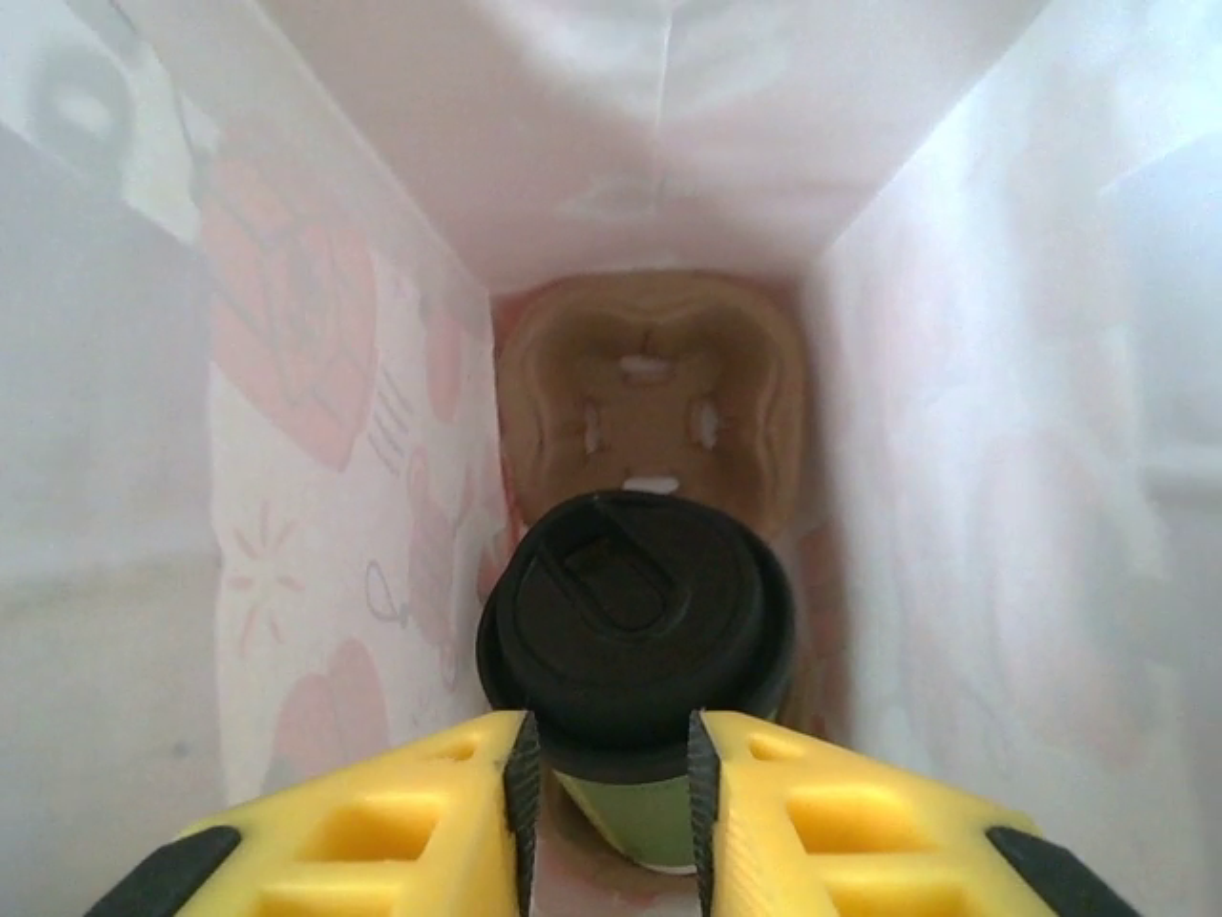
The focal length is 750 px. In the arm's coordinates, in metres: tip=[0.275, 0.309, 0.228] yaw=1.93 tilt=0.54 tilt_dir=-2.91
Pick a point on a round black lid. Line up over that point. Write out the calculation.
Round black lid: at (631, 616)
Going straight down, the gripper lands at: (585, 641)
Offset right in the picture: about 0.012 m
Offset up in the picture: about 0.006 m
Picture right, in the arm's axes = (cos(yaw), sin(yaw)) = (cos(1.93), sin(1.93)) = (-0.352, 0.936)
Picture up, in the arm's axes = (-sin(yaw), cos(yaw)) = (-0.936, -0.352)
Move = offset right * picture right + offset up * picture up = 0.012 * (-0.352, 0.936) + 0.006 * (-0.936, -0.352) = (-0.010, 0.009) m
Goal = tip + move = (0.275, 0.309) + (-0.010, 0.009) = (0.265, 0.318) m
Distance to move = sqrt((-0.010)^2 + 0.009^2) = 0.013 m
Lined up to begin with (within 0.02 m)? 0.013 < 0.02, so yes
